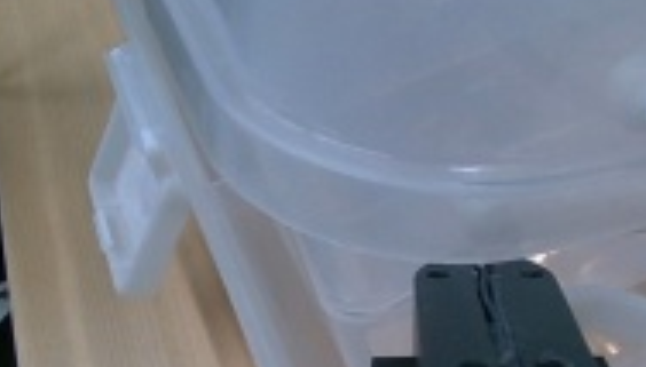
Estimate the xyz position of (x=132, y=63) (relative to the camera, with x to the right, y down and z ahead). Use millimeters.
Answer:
(-60, -38, 256)

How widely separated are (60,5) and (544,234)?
0.493 metres

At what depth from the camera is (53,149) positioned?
16.22 inches

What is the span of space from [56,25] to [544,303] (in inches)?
18.95

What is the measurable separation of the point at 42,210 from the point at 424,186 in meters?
0.317

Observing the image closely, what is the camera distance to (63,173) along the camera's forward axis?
39.5 centimetres

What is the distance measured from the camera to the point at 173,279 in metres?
0.321

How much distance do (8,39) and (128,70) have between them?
0.982 ft

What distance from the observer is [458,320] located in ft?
0.290

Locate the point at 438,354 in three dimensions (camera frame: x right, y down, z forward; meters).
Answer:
(0.013, 0.019, 0.080)

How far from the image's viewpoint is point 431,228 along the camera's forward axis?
3.92 inches

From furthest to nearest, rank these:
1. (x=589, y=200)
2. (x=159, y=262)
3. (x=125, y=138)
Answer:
(x=125, y=138) > (x=159, y=262) > (x=589, y=200)

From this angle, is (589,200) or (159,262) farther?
(159,262)

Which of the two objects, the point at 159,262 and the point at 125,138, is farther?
the point at 125,138

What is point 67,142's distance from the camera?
1.361ft

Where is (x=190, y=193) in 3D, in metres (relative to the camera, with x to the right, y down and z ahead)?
(-0.035, 0.003, 0.212)

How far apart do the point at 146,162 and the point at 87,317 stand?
0.375 ft

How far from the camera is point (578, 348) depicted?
8.0 cm

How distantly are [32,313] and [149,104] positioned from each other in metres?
0.136

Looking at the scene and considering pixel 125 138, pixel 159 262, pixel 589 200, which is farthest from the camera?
pixel 125 138

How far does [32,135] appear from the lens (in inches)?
16.82

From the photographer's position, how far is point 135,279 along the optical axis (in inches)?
9.59
